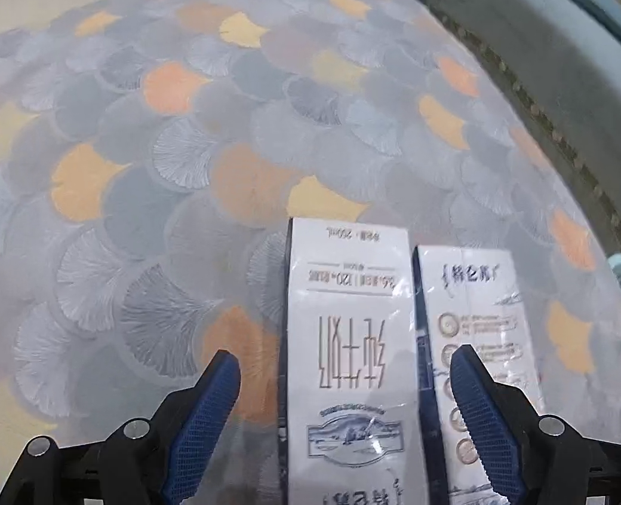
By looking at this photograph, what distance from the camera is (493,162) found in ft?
0.86

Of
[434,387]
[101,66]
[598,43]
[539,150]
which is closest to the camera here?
[434,387]

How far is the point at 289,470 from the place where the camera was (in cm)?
10.9

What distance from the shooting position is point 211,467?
5.32 inches

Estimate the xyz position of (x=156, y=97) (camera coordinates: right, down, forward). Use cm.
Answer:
(-10.7, -10.4, 21.8)

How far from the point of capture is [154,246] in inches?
6.89

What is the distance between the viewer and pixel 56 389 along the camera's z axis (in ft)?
0.43

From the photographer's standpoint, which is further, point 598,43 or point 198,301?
point 598,43

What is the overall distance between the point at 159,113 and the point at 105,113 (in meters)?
0.04

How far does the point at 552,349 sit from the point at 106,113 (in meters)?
0.33

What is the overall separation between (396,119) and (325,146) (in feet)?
0.22

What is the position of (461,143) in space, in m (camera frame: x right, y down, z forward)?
(0.116, -0.086, 0.261)

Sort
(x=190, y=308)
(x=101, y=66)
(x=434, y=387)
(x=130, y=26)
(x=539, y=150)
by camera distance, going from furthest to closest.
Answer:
(x=539, y=150), (x=130, y=26), (x=101, y=66), (x=190, y=308), (x=434, y=387)

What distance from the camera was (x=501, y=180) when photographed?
0.831 feet

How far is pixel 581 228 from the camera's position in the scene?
0.25 m

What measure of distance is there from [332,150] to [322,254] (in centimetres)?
10.4

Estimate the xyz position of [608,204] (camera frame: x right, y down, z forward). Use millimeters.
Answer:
(659, -115, 618)

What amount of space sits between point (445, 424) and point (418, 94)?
25.5 centimetres

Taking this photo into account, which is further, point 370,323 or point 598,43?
point 598,43

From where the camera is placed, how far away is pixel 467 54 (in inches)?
13.47

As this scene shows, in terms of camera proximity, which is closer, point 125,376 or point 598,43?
point 125,376

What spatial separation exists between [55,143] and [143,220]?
93 millimetres

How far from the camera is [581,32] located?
0.58 meters
